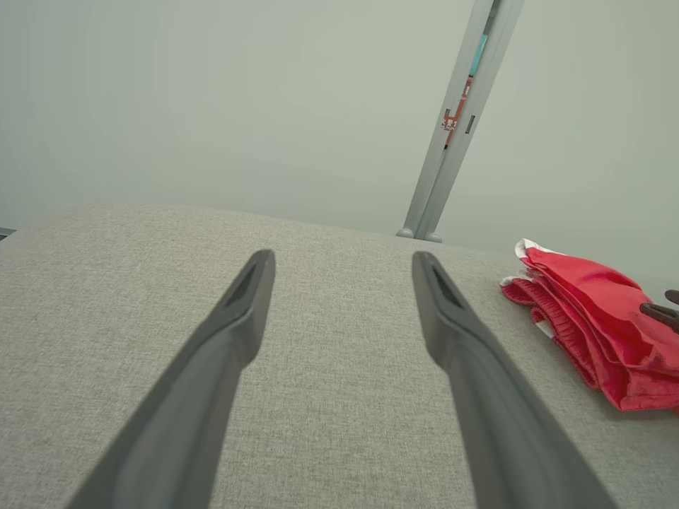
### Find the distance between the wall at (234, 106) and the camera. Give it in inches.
25.3 in

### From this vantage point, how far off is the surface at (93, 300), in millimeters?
266 mm

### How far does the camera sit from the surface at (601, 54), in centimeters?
59.9 cm

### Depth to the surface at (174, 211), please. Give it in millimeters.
413 mm

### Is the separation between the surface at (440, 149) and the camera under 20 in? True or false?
false

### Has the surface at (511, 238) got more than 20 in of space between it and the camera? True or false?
true

